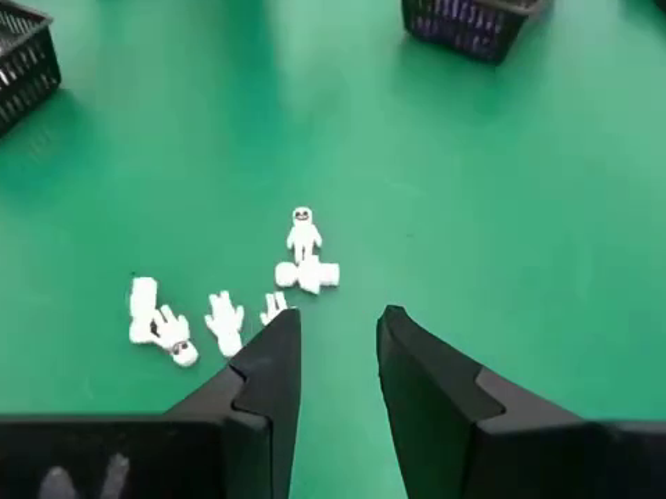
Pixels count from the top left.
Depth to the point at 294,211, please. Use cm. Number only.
28.7
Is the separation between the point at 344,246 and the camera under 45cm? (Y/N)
Y
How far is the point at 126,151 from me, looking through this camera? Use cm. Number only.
31.6
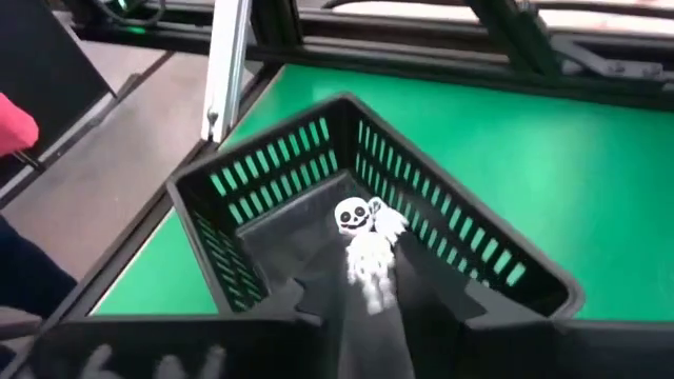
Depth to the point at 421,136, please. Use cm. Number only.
24.9
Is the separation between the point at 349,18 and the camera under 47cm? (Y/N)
Y
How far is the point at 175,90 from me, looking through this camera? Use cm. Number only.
164.3
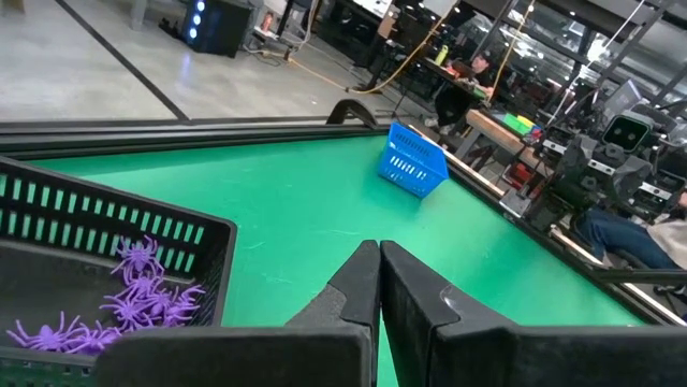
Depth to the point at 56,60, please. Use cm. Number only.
205.0
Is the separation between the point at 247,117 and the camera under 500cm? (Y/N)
Y
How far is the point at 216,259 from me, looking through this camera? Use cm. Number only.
23.2
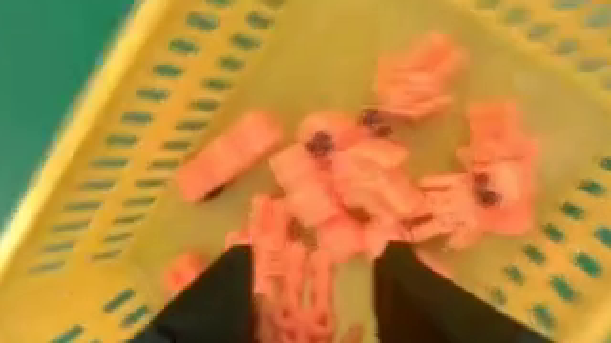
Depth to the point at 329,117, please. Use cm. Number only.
16.9
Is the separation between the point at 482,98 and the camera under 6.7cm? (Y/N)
N
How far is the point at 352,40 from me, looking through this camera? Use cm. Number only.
17.0
